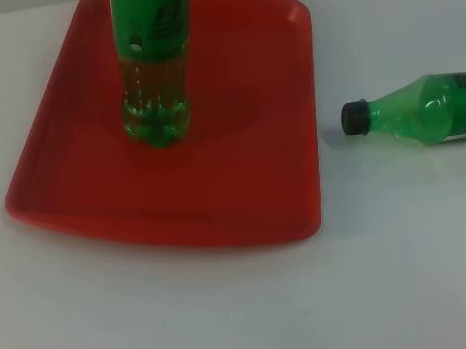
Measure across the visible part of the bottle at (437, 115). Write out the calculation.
True size ≈ 5.7 cm
Edges: (434, 76), (440, 141)
Size in the image = √((440 − 434)² + (141 − 76)²) = 65 px
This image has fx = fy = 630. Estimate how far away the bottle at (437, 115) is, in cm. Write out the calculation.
Depth = focal length × true size / size in the image = 630 × 5.7 / 65 = 55.2 cm
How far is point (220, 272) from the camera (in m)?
0.484
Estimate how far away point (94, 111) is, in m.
0.596
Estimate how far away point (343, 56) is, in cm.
67.3
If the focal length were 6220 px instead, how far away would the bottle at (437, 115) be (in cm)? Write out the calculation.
Depth = focal length × true size / size in the image = 6220 × 5.7 / 65 = 545.4 cm
